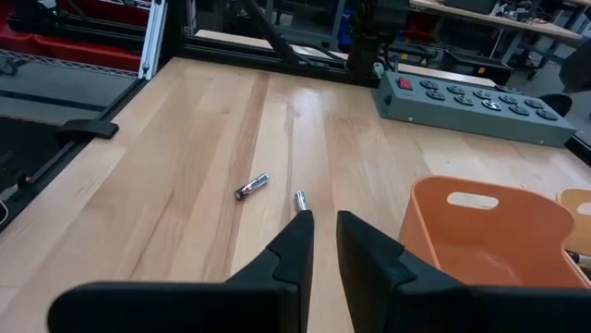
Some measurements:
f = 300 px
Is it true that the part of the orange bin near (x=495, y=245) is anywhere but the left half of the image?
A) no B) yes
=> B) yes
Judging by the camera image, is 'the gripper is not to the right of the grey power strip' true or false?
A) false B) true
=> B) true
If this photo were rotated 180 degrees, would the grey power strip end up right of centre?
A) yes B) no
=> B) no
